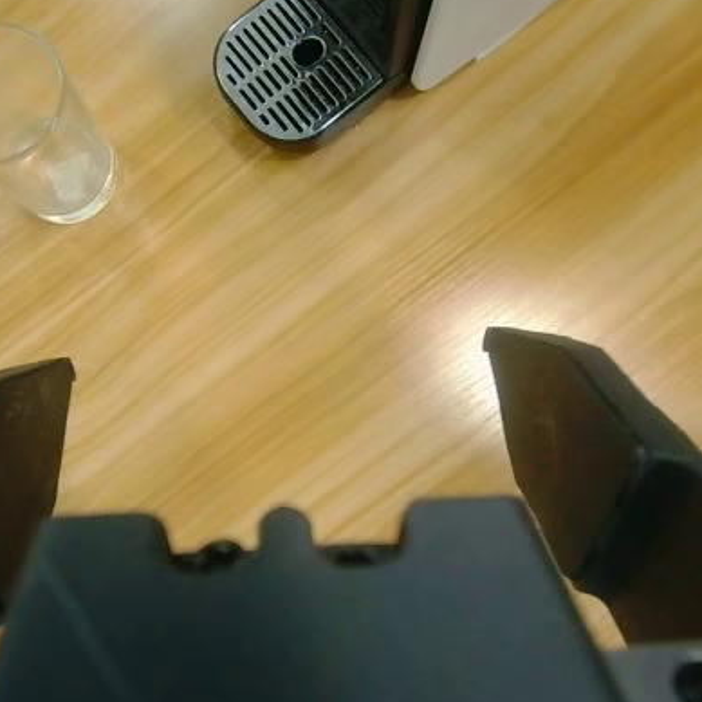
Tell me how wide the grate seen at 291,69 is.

Around 0.074 m across.

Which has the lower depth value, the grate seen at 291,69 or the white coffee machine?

It's the white coffee machine.

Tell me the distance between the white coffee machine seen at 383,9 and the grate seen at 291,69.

Around 0.064 m, point to point.

